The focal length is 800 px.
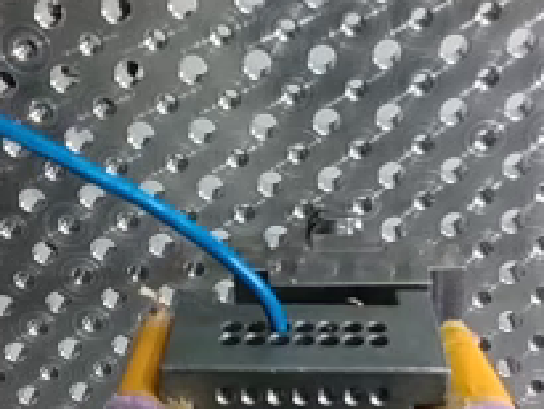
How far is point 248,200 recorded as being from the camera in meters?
0.27

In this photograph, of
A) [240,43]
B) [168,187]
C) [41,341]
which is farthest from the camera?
[41,341]

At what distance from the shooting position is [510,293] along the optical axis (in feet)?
0.91

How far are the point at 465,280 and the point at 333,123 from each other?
0.07 m

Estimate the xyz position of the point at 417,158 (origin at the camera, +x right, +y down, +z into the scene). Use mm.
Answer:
(47, -15, 258)

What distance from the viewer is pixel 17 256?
0.918 ft

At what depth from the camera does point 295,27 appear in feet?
0.80

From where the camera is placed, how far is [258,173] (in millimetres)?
263

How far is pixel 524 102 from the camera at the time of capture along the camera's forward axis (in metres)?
0.25

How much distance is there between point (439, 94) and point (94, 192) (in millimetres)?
117

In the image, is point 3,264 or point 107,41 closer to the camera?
point 107,41

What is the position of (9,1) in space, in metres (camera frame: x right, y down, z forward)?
(-0.078, -0.060, 0.243)

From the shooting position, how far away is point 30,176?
267mm

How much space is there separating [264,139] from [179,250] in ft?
0.17

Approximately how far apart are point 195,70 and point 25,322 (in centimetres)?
11.5

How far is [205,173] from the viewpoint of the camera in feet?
0.87

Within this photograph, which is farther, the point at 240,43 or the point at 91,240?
the point at 91,240

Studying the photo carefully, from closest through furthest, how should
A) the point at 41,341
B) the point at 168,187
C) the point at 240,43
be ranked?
the point at 240,43, the point at 168,187, the point at 41,341

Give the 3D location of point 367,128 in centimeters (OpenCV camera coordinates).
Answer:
(3.1, -2.4, 25.5)

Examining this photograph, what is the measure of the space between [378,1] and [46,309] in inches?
6.19

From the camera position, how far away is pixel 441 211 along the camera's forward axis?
0.27 m

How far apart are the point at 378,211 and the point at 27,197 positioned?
11.8 cm

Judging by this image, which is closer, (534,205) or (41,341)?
(534,205)
